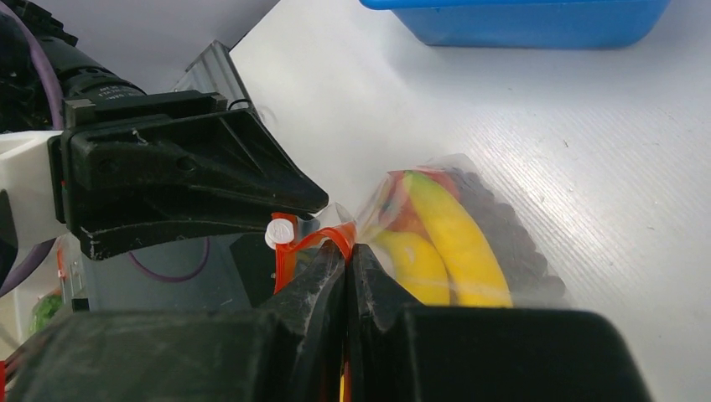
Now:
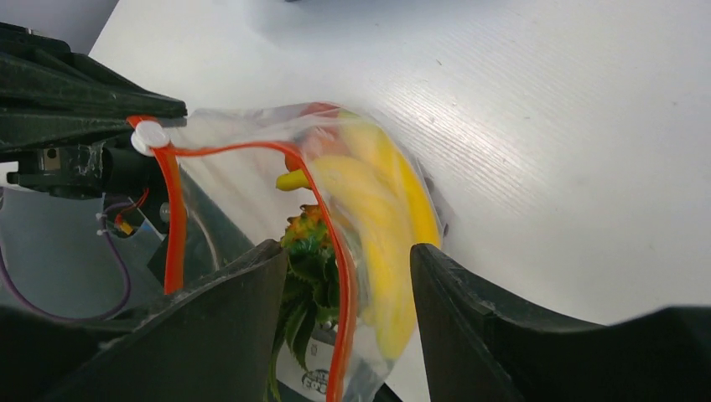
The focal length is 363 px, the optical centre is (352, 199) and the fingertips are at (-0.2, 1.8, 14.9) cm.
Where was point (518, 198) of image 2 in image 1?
[617, 309]
